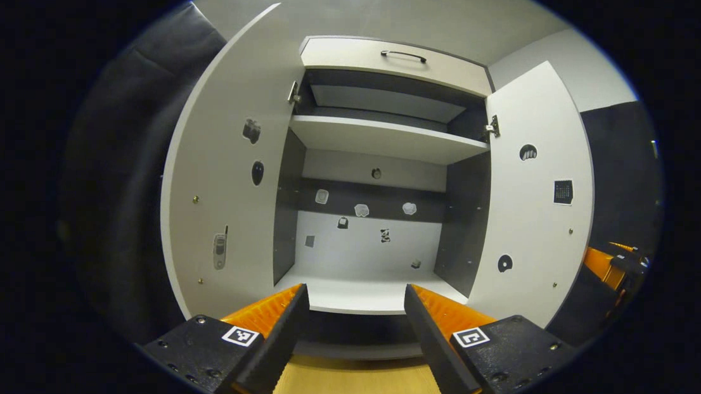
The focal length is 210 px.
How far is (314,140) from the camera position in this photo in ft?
1.741

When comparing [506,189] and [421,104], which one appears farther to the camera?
[421,104]

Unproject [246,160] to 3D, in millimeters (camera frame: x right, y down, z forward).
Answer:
(-136, -54, 236)

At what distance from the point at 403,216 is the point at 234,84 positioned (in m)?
0.591

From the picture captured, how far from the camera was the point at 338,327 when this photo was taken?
0.470 meters

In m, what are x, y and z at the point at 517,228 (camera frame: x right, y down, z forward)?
(0.298, 0.064, 0.269)

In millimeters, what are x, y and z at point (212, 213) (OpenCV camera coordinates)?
(-142, 18, 174)

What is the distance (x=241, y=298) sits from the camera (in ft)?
0.727

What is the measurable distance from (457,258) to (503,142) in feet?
1.194

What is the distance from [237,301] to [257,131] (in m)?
0.269

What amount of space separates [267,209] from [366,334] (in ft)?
1.517

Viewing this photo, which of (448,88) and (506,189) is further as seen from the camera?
(448,88)

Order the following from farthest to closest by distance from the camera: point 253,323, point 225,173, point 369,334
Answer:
1. point 369,334
2. point 225,173
3. point 253,323

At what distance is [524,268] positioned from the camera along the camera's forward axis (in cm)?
22.3

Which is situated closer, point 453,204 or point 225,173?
point 225,173

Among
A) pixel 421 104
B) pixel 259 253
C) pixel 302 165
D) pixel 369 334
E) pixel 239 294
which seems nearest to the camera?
pixel 239 294

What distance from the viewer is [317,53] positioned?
0.365 meters

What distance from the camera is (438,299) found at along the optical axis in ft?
0.359

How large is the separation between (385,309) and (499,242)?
280 millimetres

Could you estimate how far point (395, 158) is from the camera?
62.9 cm

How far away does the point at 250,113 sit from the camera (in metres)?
0.217

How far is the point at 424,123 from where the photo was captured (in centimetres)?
62.1

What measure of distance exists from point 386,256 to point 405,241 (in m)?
0.082
